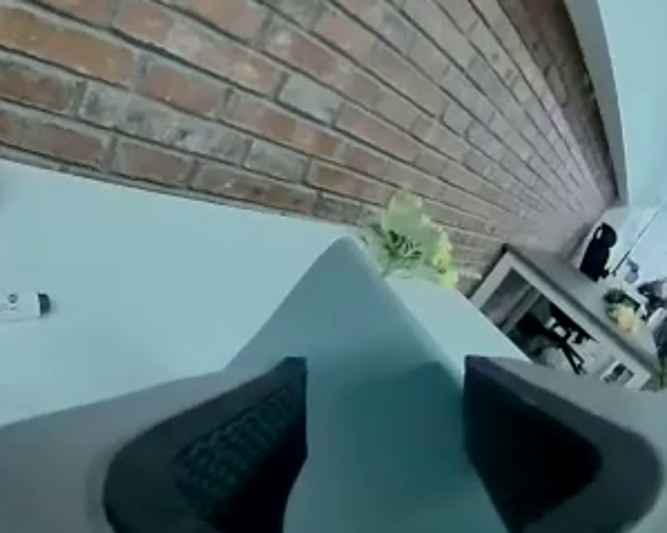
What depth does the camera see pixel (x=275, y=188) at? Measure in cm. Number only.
59.3

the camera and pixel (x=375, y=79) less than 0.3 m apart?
No.

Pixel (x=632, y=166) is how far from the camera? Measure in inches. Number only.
55.4

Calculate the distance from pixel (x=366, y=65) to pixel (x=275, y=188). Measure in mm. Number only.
269

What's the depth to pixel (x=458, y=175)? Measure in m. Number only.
0.839

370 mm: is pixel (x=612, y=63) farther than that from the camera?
Yes.

